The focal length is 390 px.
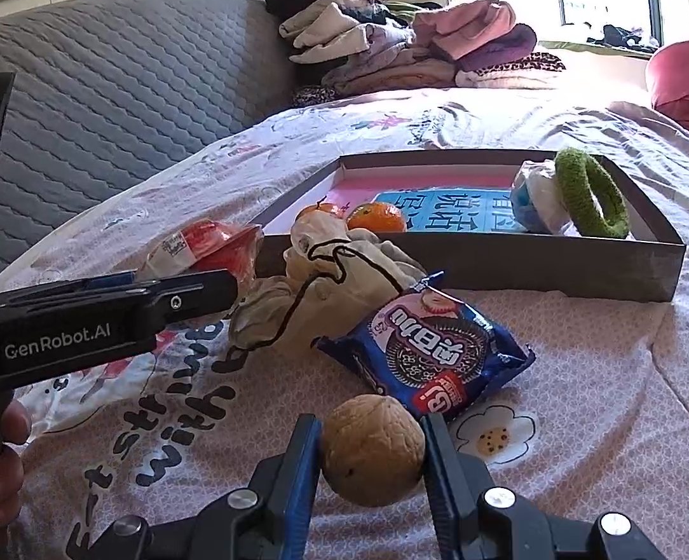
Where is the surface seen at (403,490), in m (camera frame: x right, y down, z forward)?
(0.016, 0.057, 0.095)

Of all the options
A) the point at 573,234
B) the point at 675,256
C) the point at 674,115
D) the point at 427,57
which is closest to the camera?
the point at 675,256

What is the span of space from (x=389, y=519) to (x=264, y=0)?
1.770 m

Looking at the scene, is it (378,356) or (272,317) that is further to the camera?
(272,317)

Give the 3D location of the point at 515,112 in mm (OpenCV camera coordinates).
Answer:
(316, -330, 647)

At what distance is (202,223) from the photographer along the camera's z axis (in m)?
0.184

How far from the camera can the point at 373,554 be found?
0.104m

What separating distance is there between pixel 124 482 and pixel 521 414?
7.11 inches

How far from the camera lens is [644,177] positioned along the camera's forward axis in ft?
1.148

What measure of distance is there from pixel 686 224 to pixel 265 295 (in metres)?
0.351

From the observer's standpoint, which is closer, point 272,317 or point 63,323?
point 63,323

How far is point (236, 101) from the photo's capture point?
1131 mm

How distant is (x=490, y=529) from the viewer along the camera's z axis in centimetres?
6.2

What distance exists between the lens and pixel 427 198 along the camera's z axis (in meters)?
0.353

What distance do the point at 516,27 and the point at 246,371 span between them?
135.2 centimetres

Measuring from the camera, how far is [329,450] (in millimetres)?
99

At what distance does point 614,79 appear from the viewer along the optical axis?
80.05 inches

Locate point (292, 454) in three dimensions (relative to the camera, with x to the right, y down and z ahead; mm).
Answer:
(-14, 43, 90)

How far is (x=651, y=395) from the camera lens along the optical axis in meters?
0.126

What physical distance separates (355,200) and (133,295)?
0.996 feet

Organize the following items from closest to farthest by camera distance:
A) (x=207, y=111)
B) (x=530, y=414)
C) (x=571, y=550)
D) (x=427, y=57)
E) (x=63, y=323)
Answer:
(x=571, y=550) → (x=63, y=323) → (x=530, y=414) → (x=207, y=111) → (x=427, y=57)

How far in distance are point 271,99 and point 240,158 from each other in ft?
2.531

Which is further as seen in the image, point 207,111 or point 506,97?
point 207,111
